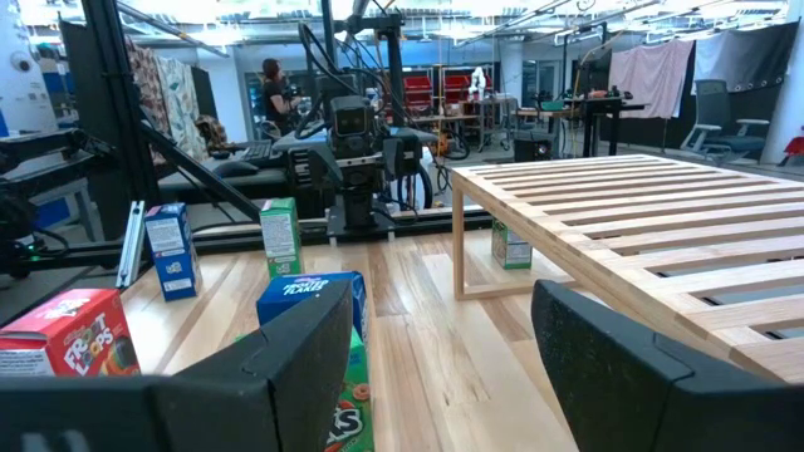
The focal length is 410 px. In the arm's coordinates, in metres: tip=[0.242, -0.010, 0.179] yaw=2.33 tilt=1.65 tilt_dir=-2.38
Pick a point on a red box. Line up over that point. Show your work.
Red box: pixel (68, 339)
Spot straight below the gripper: below the image
Error right in the image ~ -0.240 m
Error up in the image ~ 0.135 m
Image right, in the arm's axes = (cos(yaw), sin(yaw)) = (cos(2.33), sin(2.33)) = (-0.688, 0.725)
Image up, in the arm's axes = (-sin(yaw), cos(yaw)) = (-0.725, -0.688)
Move = error right * image right + error up * image up = -0.240 * (-0.688, 0.725) + 0.135 * (-0.725, -0.688) = (0.067, -0.267) m
Target = tip + move = (0.242, -0.010) + (0.067, -0.267) = (0.309, -0.277) m
Length of the move = sqrt(0.067**2 + (-0.267)**2) = 0.275 m
Lined up before the move (within 0.02 m)? 0.275 >= 0.02, so no
